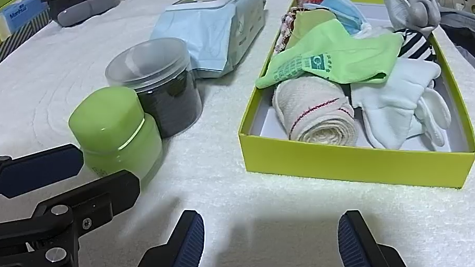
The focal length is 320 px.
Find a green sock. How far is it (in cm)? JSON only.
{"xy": [333, 61], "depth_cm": 21.2}
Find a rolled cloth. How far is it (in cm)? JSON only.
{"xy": [315, 113], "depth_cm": 18.5}
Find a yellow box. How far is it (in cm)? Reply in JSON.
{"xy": [353, 161], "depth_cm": 18.9}
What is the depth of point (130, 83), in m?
0.21
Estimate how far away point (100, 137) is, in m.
0.18
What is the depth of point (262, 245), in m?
0.18
